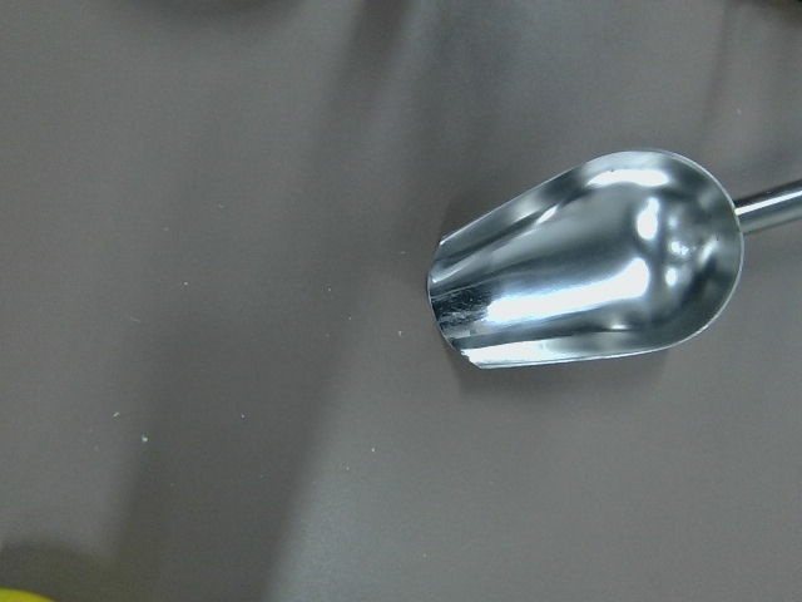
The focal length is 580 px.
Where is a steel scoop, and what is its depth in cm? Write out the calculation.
Location: (614, 260)
Edge pixels: (430, 272), (742, 242)
Span in pixels = sqrt((742 - 430)^2 + (272 - 242)^2) = 313 px
True span: about 15.0 cm
Distance = focal length * true span / span in pixels = 580 * 15.0 / 313 = 27.8 cm
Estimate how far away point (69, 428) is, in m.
0.299
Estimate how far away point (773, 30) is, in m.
0.323
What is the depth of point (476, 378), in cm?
31.1
